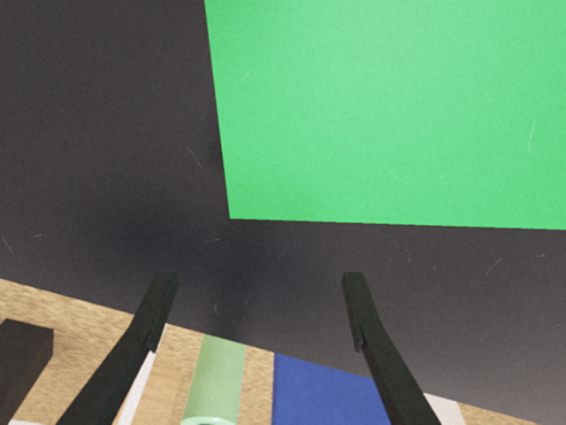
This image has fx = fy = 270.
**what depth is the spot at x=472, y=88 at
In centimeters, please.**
13.8

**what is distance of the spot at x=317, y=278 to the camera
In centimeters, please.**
23.5

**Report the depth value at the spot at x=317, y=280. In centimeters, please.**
23.7

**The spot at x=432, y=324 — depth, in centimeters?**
27.8

